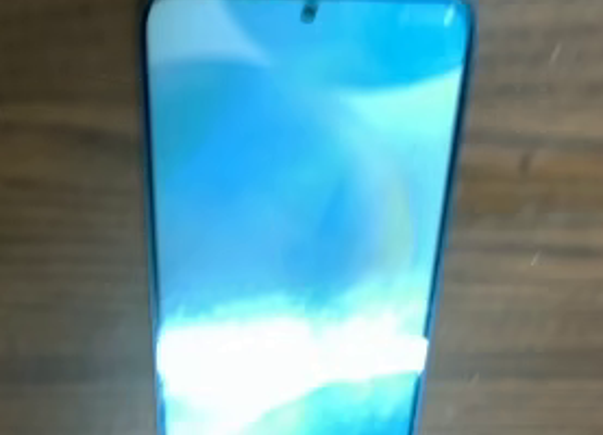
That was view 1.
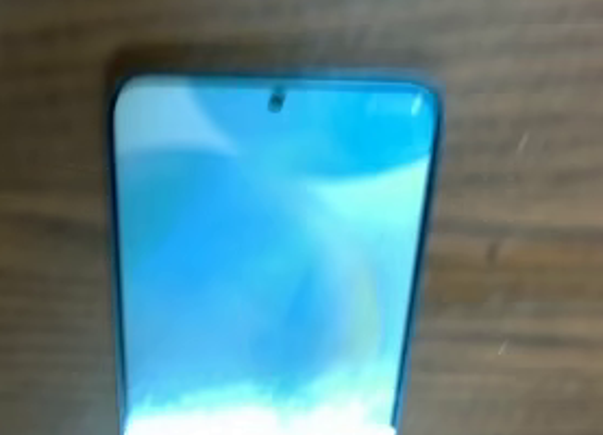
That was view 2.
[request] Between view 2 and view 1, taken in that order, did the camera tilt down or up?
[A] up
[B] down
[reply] B
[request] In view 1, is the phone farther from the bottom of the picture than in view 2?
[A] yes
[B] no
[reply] A
